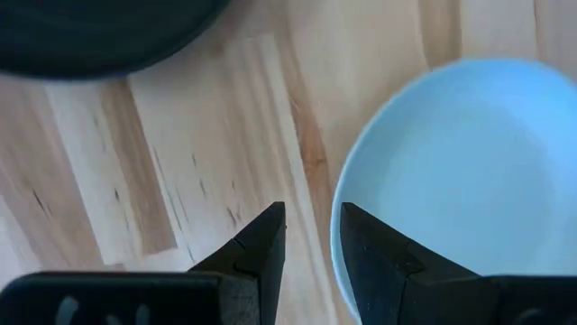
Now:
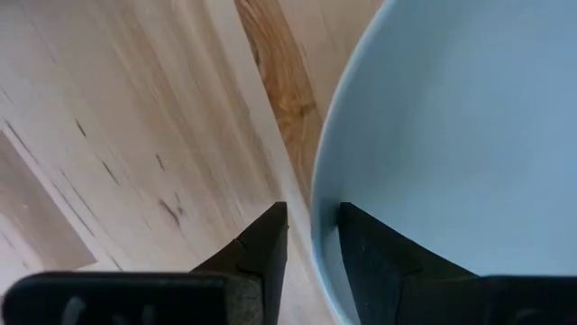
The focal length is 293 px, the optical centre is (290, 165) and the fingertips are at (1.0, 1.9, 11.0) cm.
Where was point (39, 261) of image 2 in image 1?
[140, 243]
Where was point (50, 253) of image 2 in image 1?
[149, 238]
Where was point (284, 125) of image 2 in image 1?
[307, 169]
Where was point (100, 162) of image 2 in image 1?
[199, 182]
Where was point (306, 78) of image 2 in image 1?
[321, 144]
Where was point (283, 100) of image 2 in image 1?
[308, 155]
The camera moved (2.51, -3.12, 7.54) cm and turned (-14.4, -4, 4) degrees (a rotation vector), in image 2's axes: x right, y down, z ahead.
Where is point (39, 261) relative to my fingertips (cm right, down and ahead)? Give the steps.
Match in image 1: (140, 243)
Lens distortion: small
Corrected for the turn = (140, 243) rotated by (14.4, 4, -4) degrees = (173, 175)
Shift in x = 173 − 39 = 134 px
Pixels from centre = 173 − 290 = -117 px
Depth = (focal length × move right − pixels from centre × move ahead) ÷ shift = (293 × 2.51 − (-117) × 7.54) ÷ 134 = (735.43 − (-882.18)) ÷ 134 = 1617.61 ÷ 134 = 12.1 cm
Right of the camera = (x − centre x) × depth ÷ focal length = (39 − 290) × 12.1 ÷ 293 = -10.4 cm
Down from the camera = (y − centre y) × depth ÷ focal length = (261 − 165) × 12.1 ÷ 293 = 4.0 cm
From the fingertips = (right, down, depth) − fingertips = (-10.4, 4.0, 12.1) − (1.0, 1.9, 11.0) = (-11.4, 2.1, 1.1) cm
Would closing now pinch that exact spot? no
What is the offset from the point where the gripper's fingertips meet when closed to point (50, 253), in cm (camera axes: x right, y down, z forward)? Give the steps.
Match in image 1: (149, 238)
Lens distortion: small
Corrected for the turn = (149, 238) rotated by (14.4, 4, -4) degrees = (180, 170)
Shift in x = 180 − 50 = 130 px
Pixels from centre = 180 − 290 = -110 px
Depth = (focal length × move right − pixels from centre × move ahead) ÷ shift = (293 × 2.51 − (-110) × 7.54) ÷ 130 = (735.43 − (-829.4)) ÷ 130 = 1564.83 ÷ 130 = 12.0 cm
Right of the camera ≈ -10.0 cm
Down from the camera ≈ 3.7 cm
From the fingertips = (right, down, depth) − fingertips = (-10.0, 3.7, 12.0) − (1.0, 1.9, 11.0) = (-11.0, 1.8, 1.0) cm
Would closing now pinch that exact spot? no
